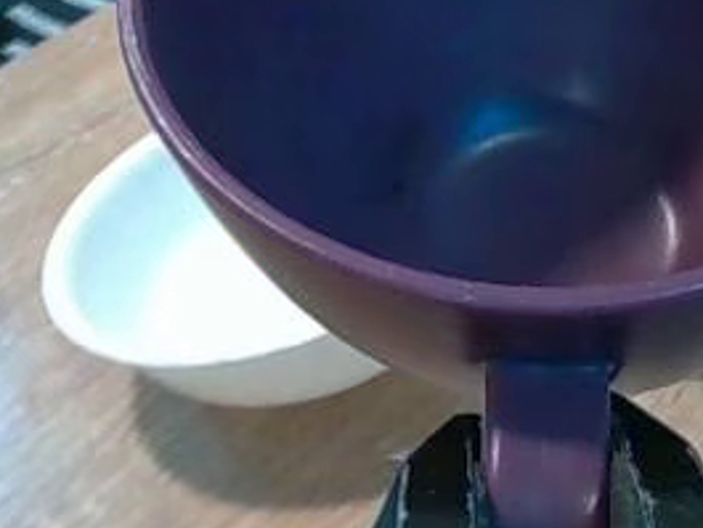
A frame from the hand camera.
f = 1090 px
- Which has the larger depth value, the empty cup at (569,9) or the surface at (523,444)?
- the empty cup at (569,9)
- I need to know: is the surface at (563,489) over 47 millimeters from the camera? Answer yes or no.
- yes
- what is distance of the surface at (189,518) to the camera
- approximately 312 millimeters
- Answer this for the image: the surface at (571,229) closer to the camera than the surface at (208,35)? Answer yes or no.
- no
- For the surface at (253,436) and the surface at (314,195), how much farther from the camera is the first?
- approximately 181 millimeters
